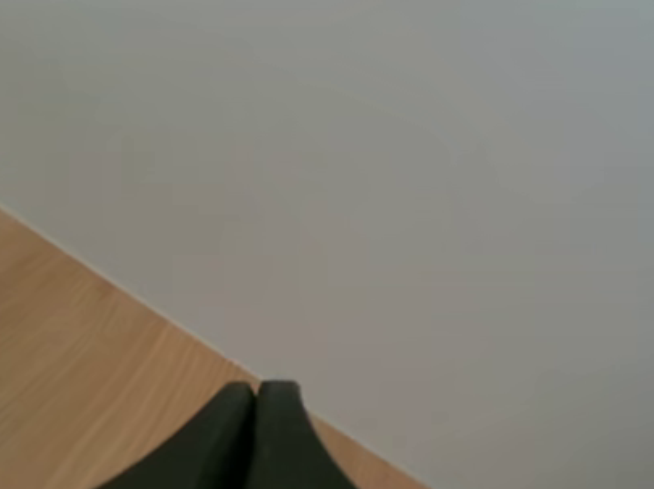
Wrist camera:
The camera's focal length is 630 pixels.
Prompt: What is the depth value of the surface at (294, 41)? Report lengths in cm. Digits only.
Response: 36.8

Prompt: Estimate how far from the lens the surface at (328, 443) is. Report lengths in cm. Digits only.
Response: 43.6

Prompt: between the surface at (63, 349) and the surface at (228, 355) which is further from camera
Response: surface at (228, 355)

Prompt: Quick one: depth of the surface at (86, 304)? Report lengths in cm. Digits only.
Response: 40.4

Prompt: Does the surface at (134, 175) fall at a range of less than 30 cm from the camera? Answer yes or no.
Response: No.

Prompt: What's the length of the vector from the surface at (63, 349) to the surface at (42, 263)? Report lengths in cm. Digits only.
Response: 7.8

